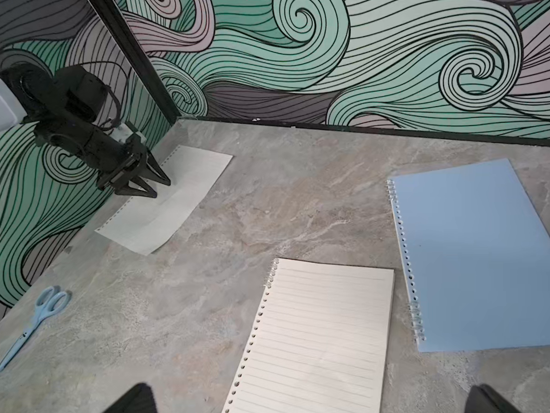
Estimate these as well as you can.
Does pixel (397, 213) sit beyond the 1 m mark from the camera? No.
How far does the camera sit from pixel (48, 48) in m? Roughly 0.670 m.
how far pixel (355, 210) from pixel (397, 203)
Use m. Roughly 0.067 m.
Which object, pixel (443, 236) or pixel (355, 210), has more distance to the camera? Pixel (355, 210) is further.
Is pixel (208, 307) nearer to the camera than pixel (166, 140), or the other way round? Pixel (208, 307) is nearer.
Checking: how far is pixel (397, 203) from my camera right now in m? Close to 0.480 m.
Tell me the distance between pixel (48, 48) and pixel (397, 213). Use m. Close to 0.720 m.
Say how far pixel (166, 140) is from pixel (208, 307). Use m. My estimate is 0.484 m.
